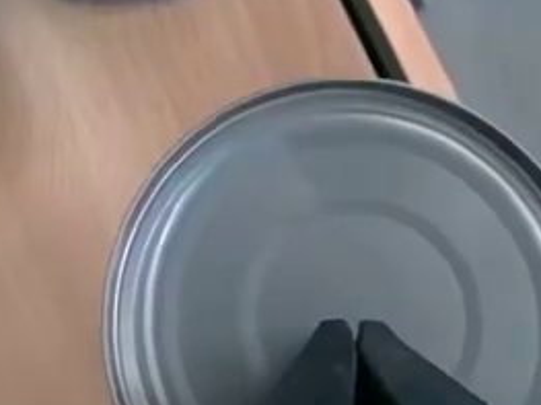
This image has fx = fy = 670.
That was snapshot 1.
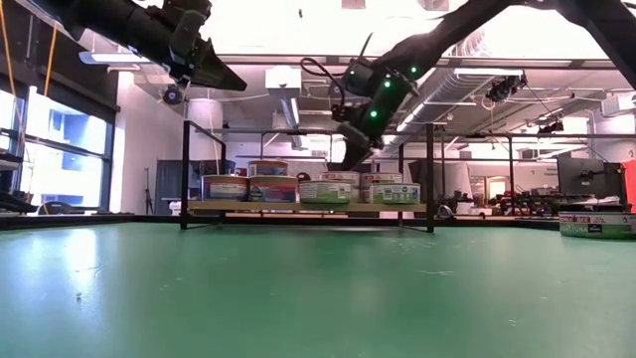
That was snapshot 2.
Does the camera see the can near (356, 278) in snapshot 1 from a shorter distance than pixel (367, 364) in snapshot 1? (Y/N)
N
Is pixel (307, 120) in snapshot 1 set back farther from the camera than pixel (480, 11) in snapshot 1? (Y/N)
N
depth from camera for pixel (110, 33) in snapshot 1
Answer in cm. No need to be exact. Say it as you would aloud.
Nineteen centimetres
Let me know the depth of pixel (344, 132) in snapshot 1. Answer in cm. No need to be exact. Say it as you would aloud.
Twelve centimetres
